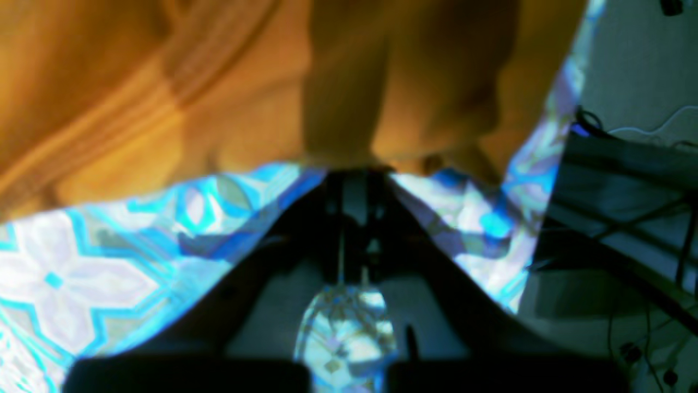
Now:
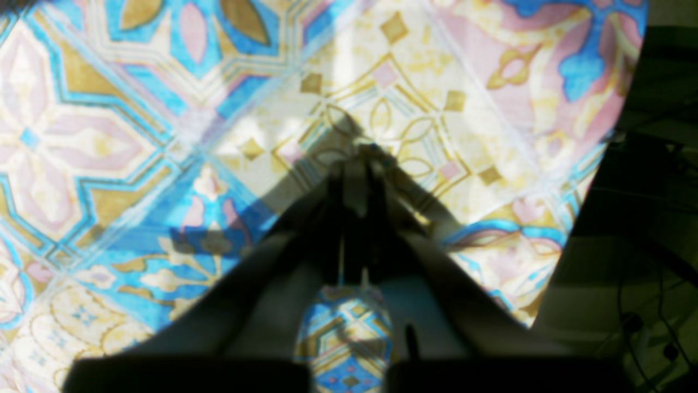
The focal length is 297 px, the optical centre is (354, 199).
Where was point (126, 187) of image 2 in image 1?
[133, 315]
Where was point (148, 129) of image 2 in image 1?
[152, 272]
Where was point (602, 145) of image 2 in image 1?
[524, 275]
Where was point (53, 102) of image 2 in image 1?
[75, 255]
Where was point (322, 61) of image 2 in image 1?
hidden
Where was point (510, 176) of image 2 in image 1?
hidden
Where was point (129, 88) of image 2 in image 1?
[138, 244]
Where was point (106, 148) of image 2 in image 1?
[118, 287]
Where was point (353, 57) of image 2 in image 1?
hidden
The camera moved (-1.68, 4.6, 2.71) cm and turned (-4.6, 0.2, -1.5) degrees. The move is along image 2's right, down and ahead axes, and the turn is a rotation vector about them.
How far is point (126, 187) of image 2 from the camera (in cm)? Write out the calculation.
Match in image 1: (133, 315)
Lens distortion: small
With the camera's turn undone = (133, 315) rotated by (4.6, -0.2, 1.5) degrees = (135, 283)
Parallax in y = 283 - 187 = 96 px
Pixels from centre = 283 - 199 = 84 px
Depth = (focal length · move down - pixels from centre · move ahead) / parallax = (297 · 4.6 - 84 · 2.71) / 96 = (1366.2 - 227.64) / 96 = 1138.56 / 96 = 11.9 cm
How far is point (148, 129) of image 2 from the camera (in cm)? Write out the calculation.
Match in image 1: (152, 272)
Lens distortion: small
With the camera's turn undone = (152, 272) rotated by (4.6, -0.2, 1.5) degrees = (152, 242)
Parallax in y = 242 - 129 = 113 px
Pixels from centre = 242 - 199 = 43 px
Depth = (focal length · move down - pixels from centre · move ahead) / parallax = (297 · 4.6 - 43 · 2.71) / 113 = (1366.2 - 116.53) / 113 = 1249.67 / 113 = 11.1 cm
